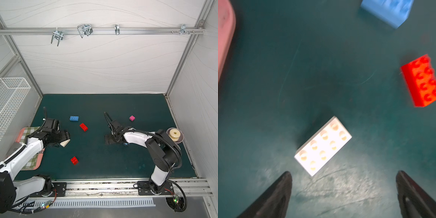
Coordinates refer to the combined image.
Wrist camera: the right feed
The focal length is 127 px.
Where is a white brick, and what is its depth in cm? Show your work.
Pixel: (323, 145)
Edges: (313, 135), (332, 156)
Size in pixels = sqrt((332 - 313)^2 + (156 - 135)^2) = 28 px
Actual size ≈ 3.3 cm
Distance from the camera = focal length * actual size / size in pixels = 127 * 3.3 / 28 = 15.0 cm
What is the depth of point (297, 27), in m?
0.157
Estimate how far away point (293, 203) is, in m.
0.160
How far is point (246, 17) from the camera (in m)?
0.146
